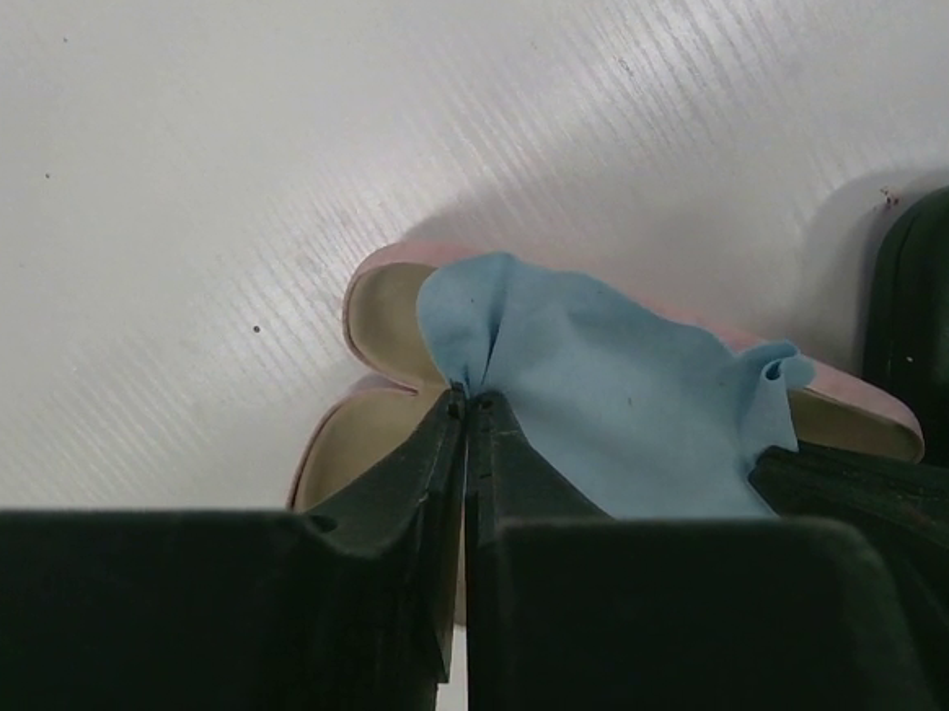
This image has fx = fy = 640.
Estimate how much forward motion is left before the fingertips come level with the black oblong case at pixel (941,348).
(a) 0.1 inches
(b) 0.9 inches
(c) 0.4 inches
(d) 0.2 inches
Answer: (b) 0.9 inches
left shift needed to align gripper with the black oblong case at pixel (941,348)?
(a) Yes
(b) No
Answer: (b) No
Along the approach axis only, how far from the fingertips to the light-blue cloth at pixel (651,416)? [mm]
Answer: 8 millimeters.
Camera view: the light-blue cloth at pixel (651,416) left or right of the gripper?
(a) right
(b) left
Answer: (a) right
